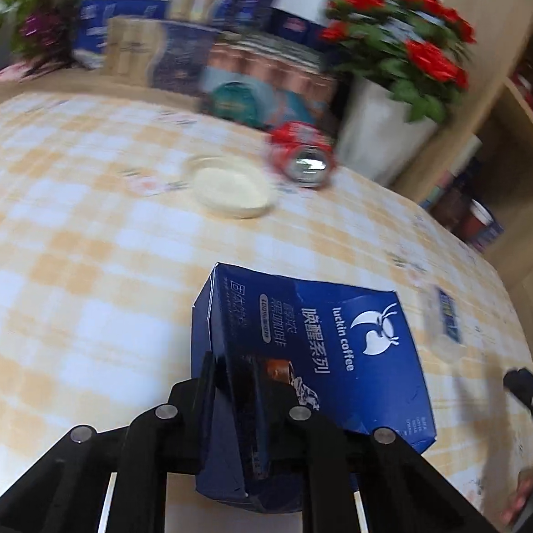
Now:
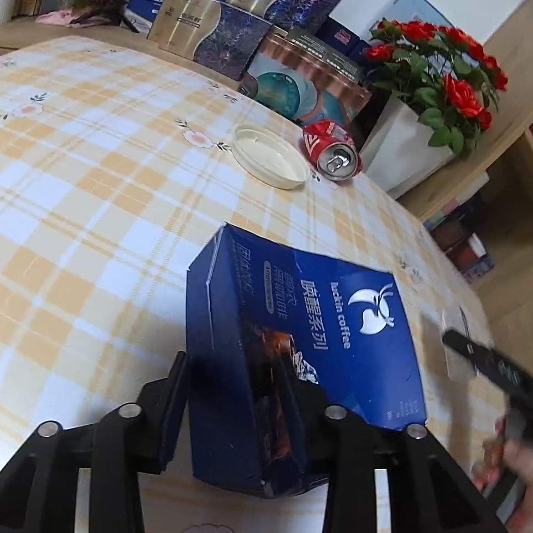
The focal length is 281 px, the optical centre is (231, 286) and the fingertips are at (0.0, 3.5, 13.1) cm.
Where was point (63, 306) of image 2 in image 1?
[35, 404]
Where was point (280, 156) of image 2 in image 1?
[241, 178]
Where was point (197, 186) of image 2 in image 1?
[146, 245]
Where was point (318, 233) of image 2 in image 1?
[291, 258]
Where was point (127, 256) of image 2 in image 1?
[82, 345]
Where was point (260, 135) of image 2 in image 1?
[216, 161]
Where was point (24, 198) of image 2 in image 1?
out of view
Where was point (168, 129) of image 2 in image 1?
[114, 184]
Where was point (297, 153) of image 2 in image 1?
[259, 170]
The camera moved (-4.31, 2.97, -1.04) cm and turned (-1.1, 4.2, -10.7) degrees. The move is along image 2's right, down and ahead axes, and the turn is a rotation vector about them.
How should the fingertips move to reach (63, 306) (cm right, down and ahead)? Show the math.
Same point in image 1: (35, 404)
Lens distortion: too large to triangulate
Depth by eye ≈ 11.5 cm
Right of the camera ≈ -7.9 cm
Down from the camera ≈ 0.9 cm
From the fingertips = (right, down, depth) - fingertips = (-7.9, 0.9, 11.5) - (0.0, 3.5, 13.1) = (-7.9, -2.6, -1.6) cm
Between the fingers? no
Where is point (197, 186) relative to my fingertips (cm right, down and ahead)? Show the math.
Same point in image 1: (146, 245)
Lens distortion: small
With the camera's turn undone = (146, 245) rotated by (1.1, -4.2, 10.7) degrees = (133, 221)
Parallax in x = 133 - 197 = -64 px
Pixels from centre = 133 - 231 = -98 px
Depth = (focal length · move right - pixels from centre · move ahead) / parallax = (281 · (-4.31) - (-98) · (-1.04)) / (-64) = (-1211.11 - 101.92) / (-64) = -1313.03 / (-64) = 20.5 cm
Right of the camera ≈ -2.6 cm
Down from the camera ≈ -7.7 cm
From the fingertips = (right, down, depth) - fingertips = (-2.6, -7.7, 20.5) - (0.0, 3.5, 13.1) = (-2.6, -11.2, 7.4) cm
Between the fingers? no
